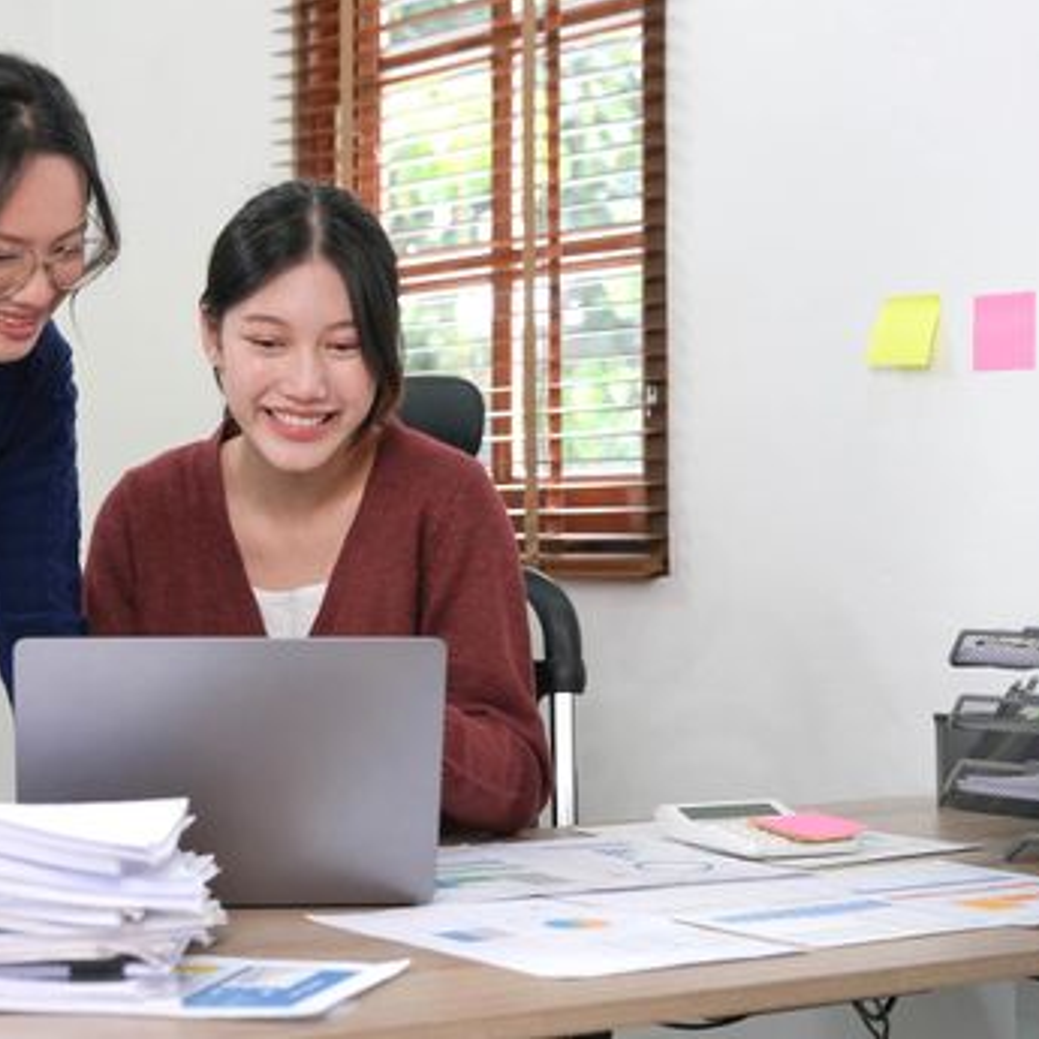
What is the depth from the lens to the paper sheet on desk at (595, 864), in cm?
175.6
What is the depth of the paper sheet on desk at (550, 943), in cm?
141.8
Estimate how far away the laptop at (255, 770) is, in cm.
147.1
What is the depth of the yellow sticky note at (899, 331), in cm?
256.3
